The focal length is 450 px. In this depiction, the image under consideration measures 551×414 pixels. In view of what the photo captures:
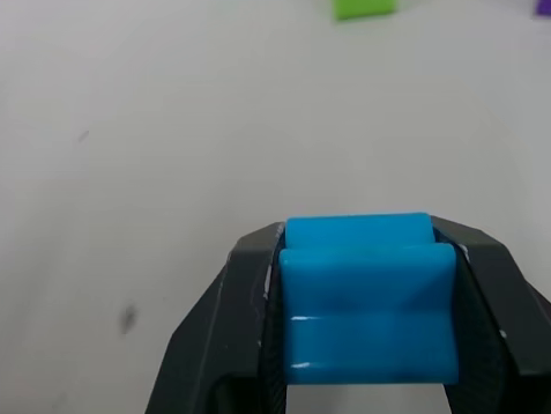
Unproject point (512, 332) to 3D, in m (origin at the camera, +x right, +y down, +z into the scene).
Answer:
(0.031, 0.017, 0.057)

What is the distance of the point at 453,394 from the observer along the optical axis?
7.2 cm

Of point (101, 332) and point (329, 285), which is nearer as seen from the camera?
point (329, 285)

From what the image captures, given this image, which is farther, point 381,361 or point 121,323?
point 121,323

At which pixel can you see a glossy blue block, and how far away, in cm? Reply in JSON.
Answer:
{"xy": [369, 297], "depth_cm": 7.2}

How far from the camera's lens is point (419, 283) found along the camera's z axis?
0.071 metres

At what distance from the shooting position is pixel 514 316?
59 mm

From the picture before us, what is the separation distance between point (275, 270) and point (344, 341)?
0.016 meters

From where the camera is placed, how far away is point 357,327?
0.238 feet

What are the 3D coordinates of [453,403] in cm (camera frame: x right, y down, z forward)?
(2.9, 3.2, 7.2)

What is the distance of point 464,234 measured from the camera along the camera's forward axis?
0.076 m

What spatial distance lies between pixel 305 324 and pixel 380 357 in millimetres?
13

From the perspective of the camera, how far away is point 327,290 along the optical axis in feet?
0.239

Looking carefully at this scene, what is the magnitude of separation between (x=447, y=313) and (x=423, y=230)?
15mm

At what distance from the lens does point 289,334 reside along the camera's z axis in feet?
0.246

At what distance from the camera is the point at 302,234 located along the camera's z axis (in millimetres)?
83
